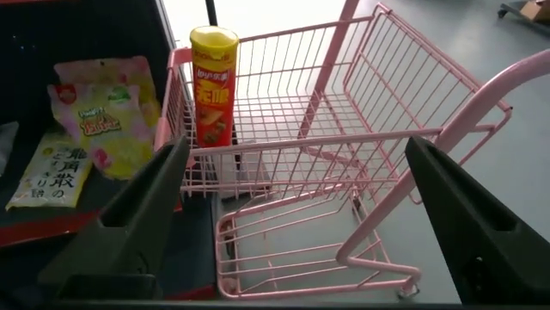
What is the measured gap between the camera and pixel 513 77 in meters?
0.30

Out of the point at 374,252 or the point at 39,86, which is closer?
the point at 39,86

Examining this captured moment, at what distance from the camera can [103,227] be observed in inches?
2.99

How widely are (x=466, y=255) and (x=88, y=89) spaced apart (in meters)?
0.61

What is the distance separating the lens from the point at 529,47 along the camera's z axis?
227.8 cm

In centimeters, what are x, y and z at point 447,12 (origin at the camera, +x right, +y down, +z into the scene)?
(179.3, -145.8, 285.1)

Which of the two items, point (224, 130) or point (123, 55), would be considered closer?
point (224, 130)

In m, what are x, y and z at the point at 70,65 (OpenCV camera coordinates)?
(-0.397, -0.176, 0.552)

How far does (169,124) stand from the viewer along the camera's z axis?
45.5 cm

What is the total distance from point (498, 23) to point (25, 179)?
352.7 centimetres

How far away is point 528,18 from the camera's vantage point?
7.724ft

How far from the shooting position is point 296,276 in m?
0.92

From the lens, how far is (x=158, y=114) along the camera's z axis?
0.65 metres

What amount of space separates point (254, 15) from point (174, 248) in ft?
7.76

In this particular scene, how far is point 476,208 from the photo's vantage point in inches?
3.41

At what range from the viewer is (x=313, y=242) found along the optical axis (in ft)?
3.47

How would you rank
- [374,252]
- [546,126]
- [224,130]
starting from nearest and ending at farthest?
[224,130]
[374,252]
[546,126]

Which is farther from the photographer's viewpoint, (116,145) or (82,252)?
(116,145)

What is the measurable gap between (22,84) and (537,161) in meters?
2.06

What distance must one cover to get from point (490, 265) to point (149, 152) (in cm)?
61.1

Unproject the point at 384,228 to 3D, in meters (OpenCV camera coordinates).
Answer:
(0.444, 0.291, 1.107)

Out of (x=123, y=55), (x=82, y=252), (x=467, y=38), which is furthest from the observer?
(x=467, y=38)
